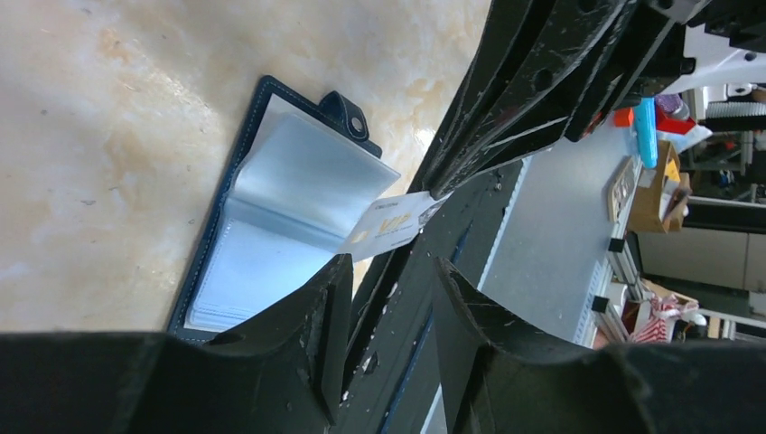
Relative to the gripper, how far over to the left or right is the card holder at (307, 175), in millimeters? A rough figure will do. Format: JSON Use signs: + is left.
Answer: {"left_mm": 49}
